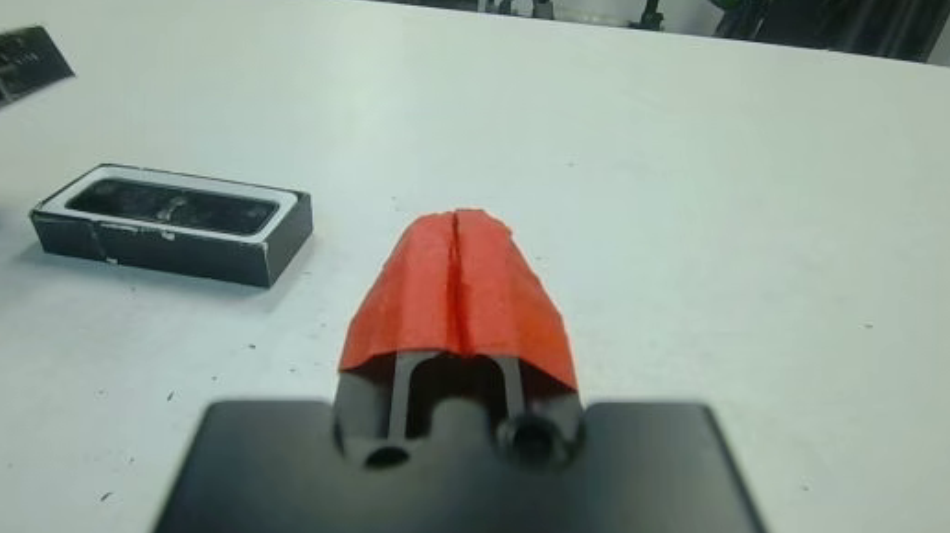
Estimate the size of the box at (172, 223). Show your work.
Real span ≈ 10.8 cm
Edge pixels: (40, 204), (302, 242)
Apparent span = √((302 − 40)² + (242 − 204)²) = 265 px
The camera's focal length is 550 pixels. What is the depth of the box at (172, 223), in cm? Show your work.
Depth = focal length × real span ÷ apparent span = 550 × 10.8 ÷ 265 = 22.4 cm
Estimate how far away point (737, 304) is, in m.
0.240
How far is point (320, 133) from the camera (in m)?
0.354
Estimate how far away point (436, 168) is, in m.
0.327
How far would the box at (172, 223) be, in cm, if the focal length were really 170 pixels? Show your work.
Depth = focal length × real span ÷ apparent span = 170 × 10.8 ÷ 265 = 6.9 cm
